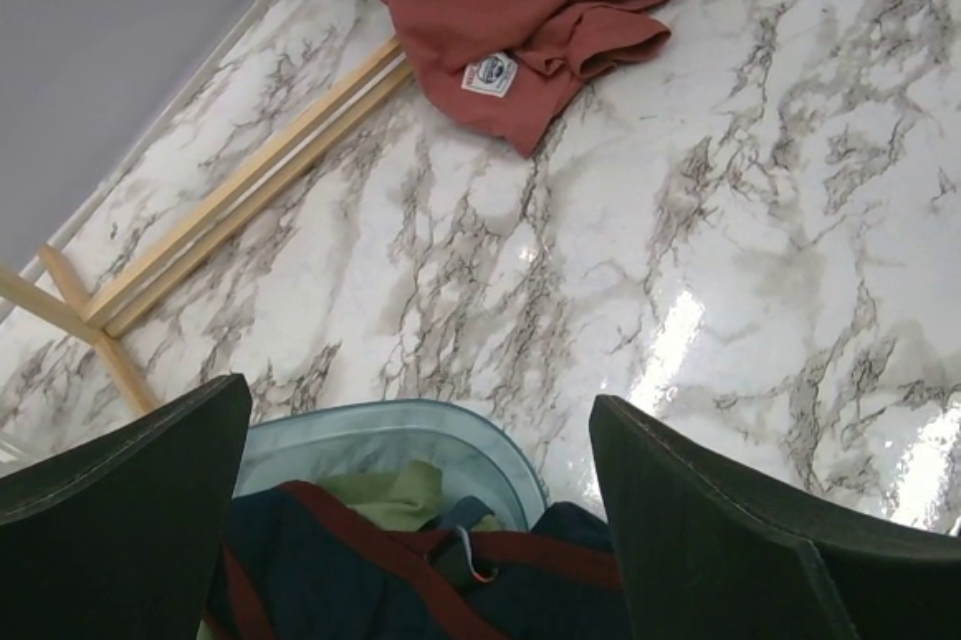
[request] What's the distance to the navy garment at x=344, y=627 from the camera position?
[reply] About 0.328 m
[request] left or right to line up w/ the navy garment at x=344, y=627?
[reply] Left
